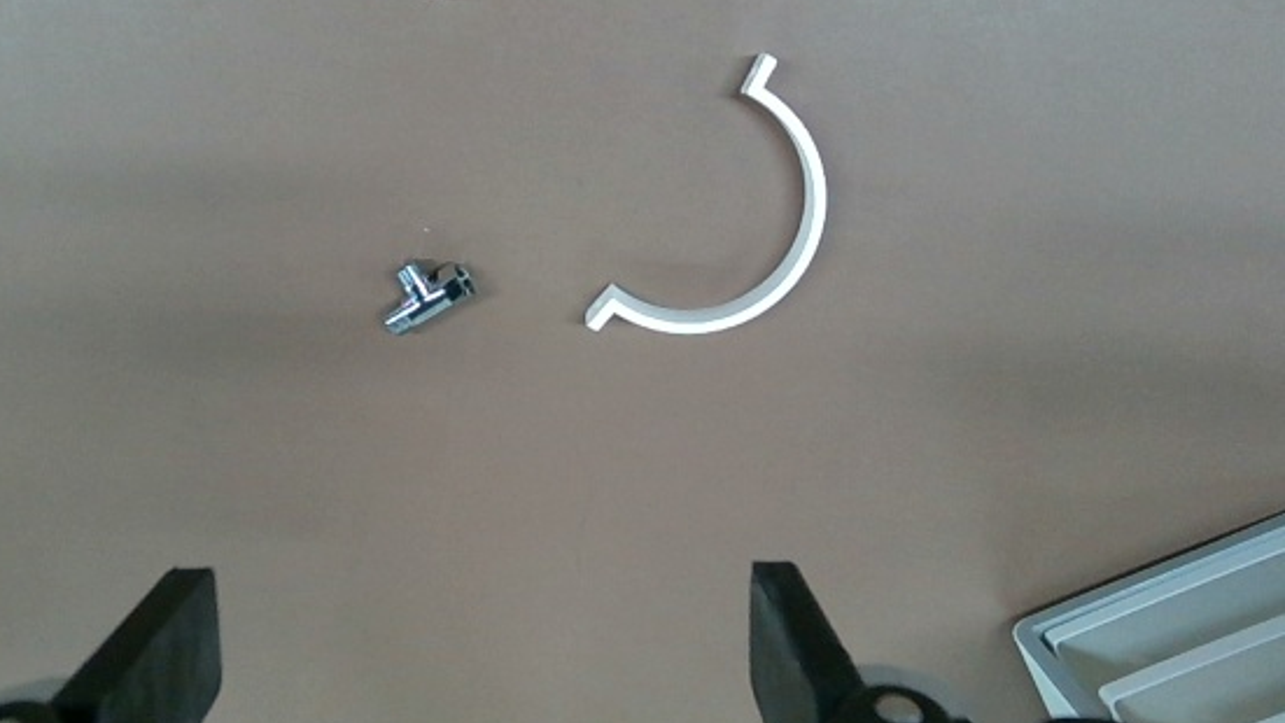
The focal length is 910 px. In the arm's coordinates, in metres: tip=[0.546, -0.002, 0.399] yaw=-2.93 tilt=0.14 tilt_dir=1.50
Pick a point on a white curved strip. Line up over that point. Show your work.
White curved strip: at (614, 302)
Going straight down, the gripper lands at: (554, 198)
Gap right in the image ≈ 0.036 m
Gap up in the image ≈ -0.062 m
Image right, in the arm's axes = (cos(yaw), sin(yaw)) = (cos(-2.93), sin(-2.93)) = (-0.978, -0.210)
Image up, in the arm's axes = (-sin(yaw), cos(yaw)) = (0.210, -0.978)
Move = gap right × image right + gap up × image up = 0.036 × (-0.978, -0.210) + (-0.062) × (0.210, -0.978) = (-0.048, 0.053) m
Goal = tip + move = (0.546, -0.002) + (-0.048, 0.053) = (0.498, 0.051) m
Length of the move = √((-0.048)² + 0.053²) = 0.072 m
Lined up already (within 0.02 m)? 0.072 ≥ 0.02, so no
